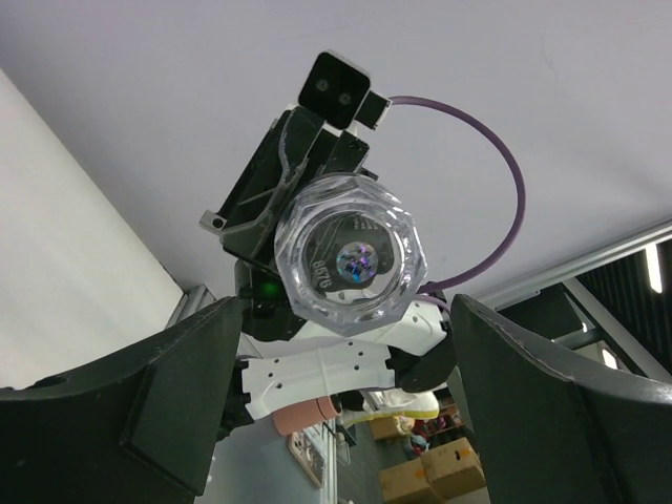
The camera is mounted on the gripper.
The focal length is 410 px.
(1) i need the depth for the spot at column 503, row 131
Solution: 70.3 cm.
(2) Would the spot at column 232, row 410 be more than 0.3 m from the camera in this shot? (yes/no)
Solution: yes
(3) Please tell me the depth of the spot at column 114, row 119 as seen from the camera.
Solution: I'd say 66.7 cm.
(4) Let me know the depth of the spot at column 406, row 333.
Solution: Roughly 45.7 cm.
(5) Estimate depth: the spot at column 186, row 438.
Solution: 10.0 cm from the camera.
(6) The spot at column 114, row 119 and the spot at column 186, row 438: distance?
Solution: Close to 70.9 cm.
